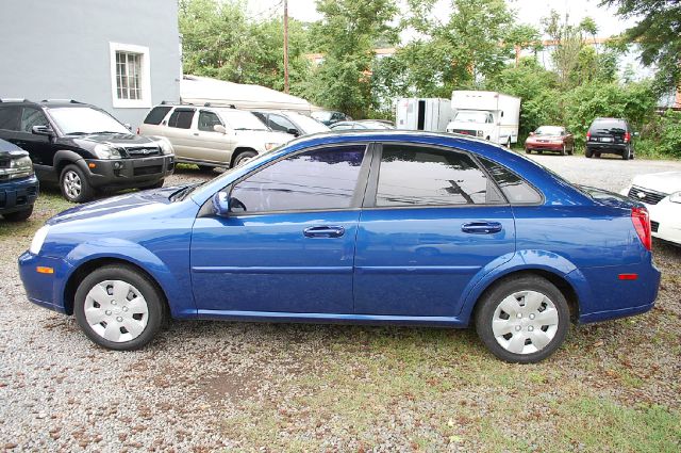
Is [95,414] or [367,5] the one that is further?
[367,5]

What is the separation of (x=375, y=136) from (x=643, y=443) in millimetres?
2483

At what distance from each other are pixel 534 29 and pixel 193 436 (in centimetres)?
3841

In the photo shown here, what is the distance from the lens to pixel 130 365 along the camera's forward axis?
382 centimetres

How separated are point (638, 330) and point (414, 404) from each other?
2.38 meters

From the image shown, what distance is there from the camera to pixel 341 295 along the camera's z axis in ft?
12.4

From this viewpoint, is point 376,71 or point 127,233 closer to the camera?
point 127,233

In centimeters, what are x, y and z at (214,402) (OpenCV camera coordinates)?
(-77, 107, 338)

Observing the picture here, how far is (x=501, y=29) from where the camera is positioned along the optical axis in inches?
1399

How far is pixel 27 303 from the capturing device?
4.97 metres

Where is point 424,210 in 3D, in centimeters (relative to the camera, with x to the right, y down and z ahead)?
(56, -11, 373)

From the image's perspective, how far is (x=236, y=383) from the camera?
142 inches

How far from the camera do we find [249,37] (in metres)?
44.0

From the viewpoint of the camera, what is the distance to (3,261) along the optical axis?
621cm

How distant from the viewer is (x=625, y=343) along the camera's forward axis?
4344 millimetres

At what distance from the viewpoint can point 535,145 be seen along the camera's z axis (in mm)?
26266

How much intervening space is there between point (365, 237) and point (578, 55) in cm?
3513

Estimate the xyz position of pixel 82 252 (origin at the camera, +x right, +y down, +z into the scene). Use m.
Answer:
(-1.80, 0.18, 3.87)

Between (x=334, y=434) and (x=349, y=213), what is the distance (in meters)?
1.41

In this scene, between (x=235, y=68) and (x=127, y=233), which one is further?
(x=235, y=68)

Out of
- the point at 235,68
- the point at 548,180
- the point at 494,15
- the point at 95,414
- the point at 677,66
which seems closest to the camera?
the point at 95,414

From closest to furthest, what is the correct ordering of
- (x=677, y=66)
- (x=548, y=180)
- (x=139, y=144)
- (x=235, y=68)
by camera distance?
(x=548, y=180), (x=139, y=144), (x=677, y=66), (x=235, y=68)

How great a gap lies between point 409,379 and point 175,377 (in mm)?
1551
